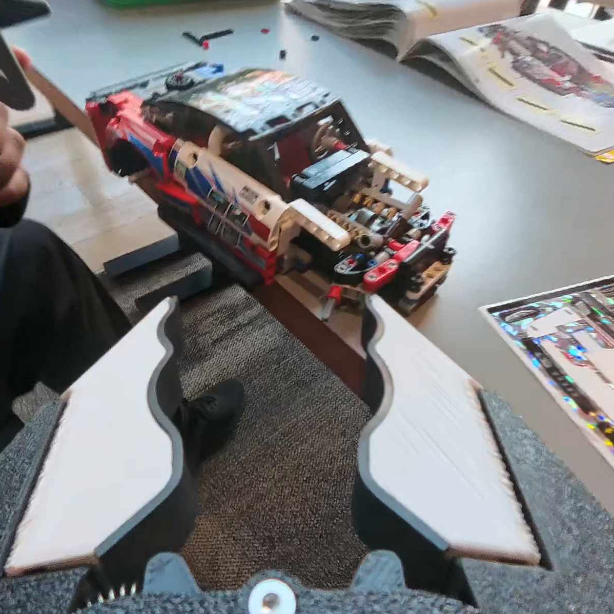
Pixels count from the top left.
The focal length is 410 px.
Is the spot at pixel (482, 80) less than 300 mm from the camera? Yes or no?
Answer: no
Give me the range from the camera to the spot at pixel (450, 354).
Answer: 223 mm
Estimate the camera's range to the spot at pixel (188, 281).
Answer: 1156 mm
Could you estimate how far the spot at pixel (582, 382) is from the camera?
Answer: 217 mm
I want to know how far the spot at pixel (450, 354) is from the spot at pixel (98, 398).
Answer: 183 mm
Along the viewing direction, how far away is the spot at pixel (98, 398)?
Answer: 85 mm
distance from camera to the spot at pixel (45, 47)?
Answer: 480 mm
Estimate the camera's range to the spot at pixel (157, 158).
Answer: 259 mm
